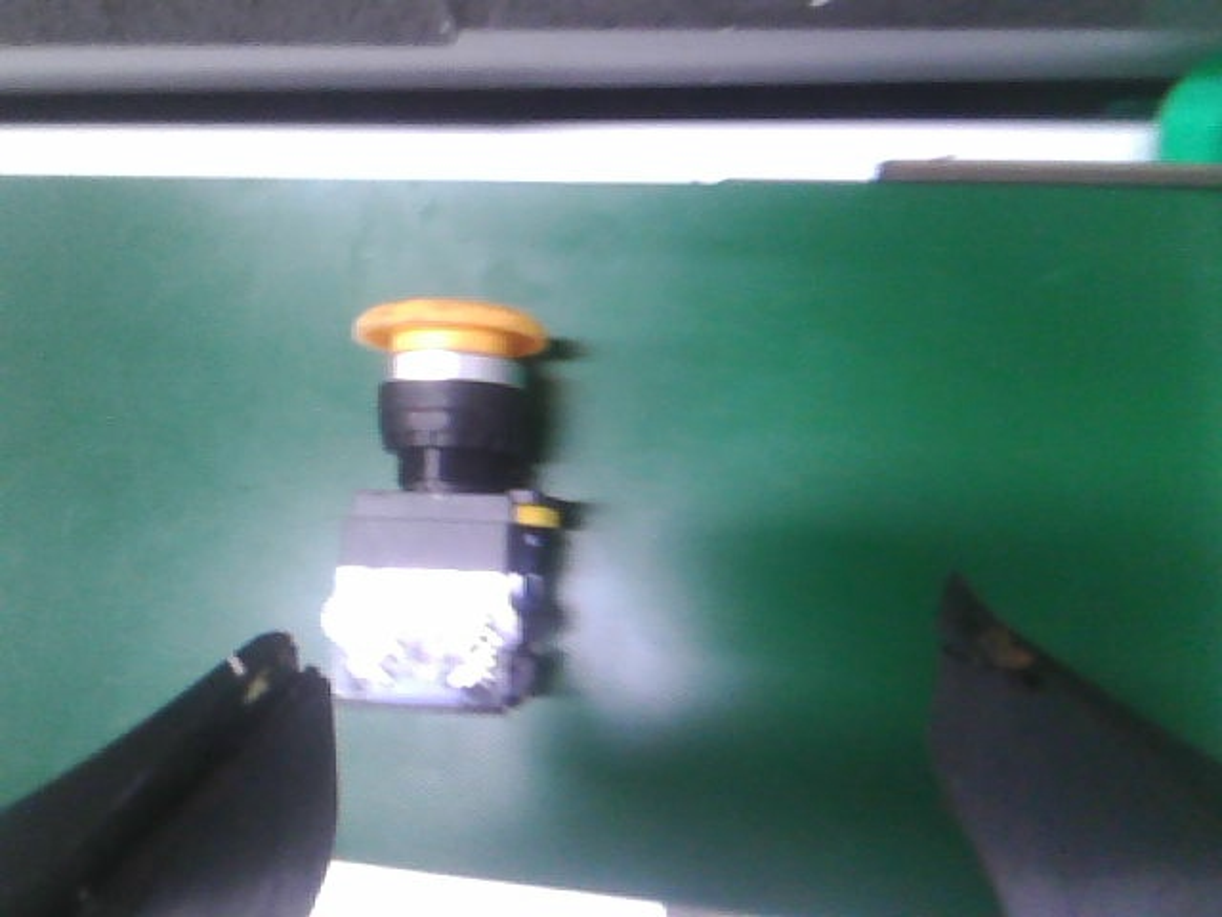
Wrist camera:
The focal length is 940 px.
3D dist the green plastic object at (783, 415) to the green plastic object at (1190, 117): 13 centimeters
